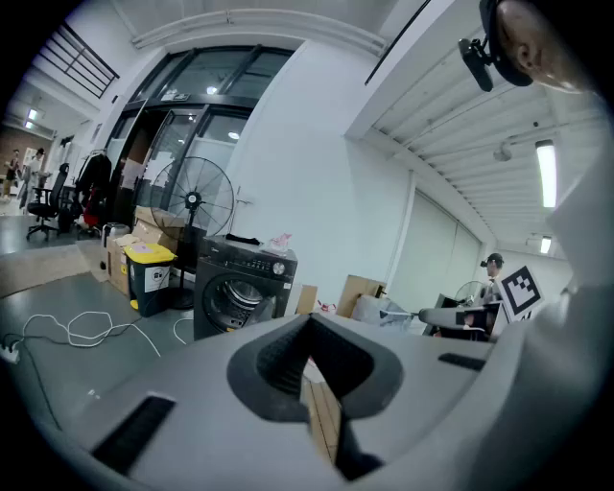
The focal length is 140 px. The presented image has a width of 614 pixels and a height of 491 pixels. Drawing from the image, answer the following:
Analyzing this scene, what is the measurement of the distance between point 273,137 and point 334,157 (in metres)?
0.738

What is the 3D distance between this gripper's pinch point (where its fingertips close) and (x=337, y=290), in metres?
1.724

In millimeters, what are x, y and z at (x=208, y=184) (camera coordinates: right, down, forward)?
(-1139, -711, 1414)

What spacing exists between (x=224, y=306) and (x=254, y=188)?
1.175 metres

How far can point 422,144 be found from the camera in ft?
4.573

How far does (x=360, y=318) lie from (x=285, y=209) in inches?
59.32

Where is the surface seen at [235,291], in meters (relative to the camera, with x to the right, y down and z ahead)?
(-0.657, 0.416, 1.218)

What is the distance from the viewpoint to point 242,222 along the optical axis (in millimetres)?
1441

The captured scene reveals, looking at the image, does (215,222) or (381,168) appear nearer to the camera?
(215,222)

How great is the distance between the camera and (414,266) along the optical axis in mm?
2114

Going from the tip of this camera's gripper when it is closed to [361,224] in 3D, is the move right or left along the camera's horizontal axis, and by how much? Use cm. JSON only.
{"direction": "right", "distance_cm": 65.5}

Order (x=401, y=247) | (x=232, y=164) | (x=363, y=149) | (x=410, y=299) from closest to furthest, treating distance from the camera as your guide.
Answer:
(x=232, y=164) → (x=363, y=149) → (x=401, y=247) → (x=410, y=299)

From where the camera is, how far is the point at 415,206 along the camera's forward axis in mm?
2039

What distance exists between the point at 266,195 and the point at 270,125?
2.841 feet

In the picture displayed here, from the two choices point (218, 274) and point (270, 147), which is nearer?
point (218, 274)

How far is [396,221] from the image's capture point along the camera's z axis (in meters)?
1.823

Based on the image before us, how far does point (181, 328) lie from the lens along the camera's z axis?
3.103 feet

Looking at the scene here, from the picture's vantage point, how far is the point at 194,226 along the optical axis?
1.361 meters

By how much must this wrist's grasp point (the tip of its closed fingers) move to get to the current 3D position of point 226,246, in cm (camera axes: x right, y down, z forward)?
(-46.1, -4.7, 64.7)

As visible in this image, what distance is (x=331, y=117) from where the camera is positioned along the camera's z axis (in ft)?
4.833

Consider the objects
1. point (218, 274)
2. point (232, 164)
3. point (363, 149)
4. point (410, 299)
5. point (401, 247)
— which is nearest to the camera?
point (218, 274)

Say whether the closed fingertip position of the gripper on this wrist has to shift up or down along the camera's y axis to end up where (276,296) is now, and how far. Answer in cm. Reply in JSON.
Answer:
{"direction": "down", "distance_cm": 25.5}

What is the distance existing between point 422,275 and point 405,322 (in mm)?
1327

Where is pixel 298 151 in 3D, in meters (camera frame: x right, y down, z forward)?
(-0.093, -1.062, 1.464)

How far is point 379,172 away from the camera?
1.694 metres

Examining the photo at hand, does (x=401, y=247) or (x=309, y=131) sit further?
(x=401, y=247)

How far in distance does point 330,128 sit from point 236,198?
4.662ft
